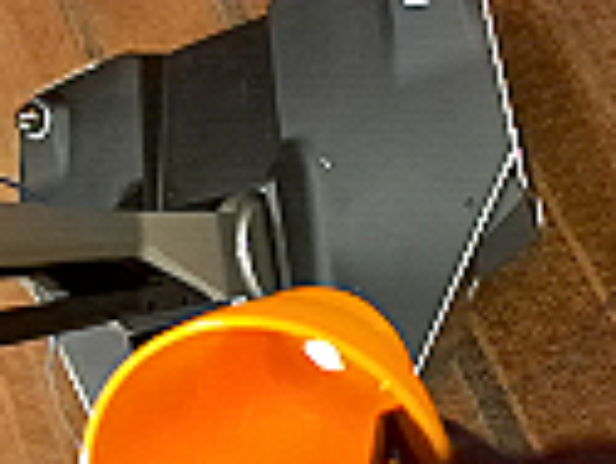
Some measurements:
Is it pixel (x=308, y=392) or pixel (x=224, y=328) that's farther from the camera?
pixel (x=308, y=392)
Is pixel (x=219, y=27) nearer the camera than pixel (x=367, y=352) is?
no
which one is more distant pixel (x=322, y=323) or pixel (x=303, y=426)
pixel (x=303, y=426)
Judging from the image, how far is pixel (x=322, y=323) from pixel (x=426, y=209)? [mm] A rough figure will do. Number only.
291
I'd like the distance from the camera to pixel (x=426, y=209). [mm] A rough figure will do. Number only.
402
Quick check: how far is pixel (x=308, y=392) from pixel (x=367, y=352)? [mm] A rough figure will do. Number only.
62
